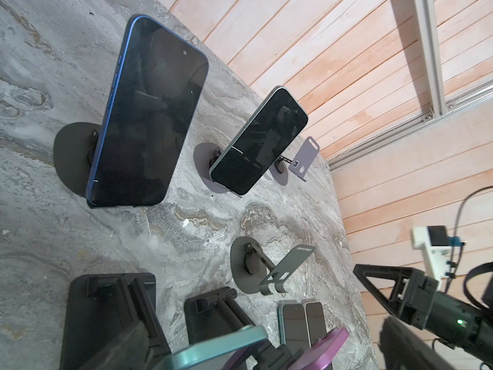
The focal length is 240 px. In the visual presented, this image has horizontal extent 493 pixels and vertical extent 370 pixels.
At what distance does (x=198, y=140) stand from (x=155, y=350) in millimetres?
270

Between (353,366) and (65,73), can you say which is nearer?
(65,73)

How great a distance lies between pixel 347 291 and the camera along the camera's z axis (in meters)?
0.599

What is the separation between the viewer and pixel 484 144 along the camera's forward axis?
612 mm

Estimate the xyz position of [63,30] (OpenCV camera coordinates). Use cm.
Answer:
(-19.6, -15.6, 28.0)

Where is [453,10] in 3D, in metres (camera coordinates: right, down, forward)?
(0.435, -0.343, 0.477)

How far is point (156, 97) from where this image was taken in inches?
7.86

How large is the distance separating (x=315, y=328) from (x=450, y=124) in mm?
696

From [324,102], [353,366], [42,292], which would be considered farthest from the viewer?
[324,102]

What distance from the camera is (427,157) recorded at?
695 mm

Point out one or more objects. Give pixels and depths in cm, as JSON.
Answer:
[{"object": "black folding stand", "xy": [104, 308], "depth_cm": 20.3}]

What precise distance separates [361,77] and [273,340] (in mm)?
602

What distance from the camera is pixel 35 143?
22.1 centimetres

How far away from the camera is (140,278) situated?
0.707 ft

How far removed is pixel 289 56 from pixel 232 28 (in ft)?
0.454

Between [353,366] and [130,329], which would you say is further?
[353,366]

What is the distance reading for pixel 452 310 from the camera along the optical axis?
0.904 ft

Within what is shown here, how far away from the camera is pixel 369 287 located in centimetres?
32.0
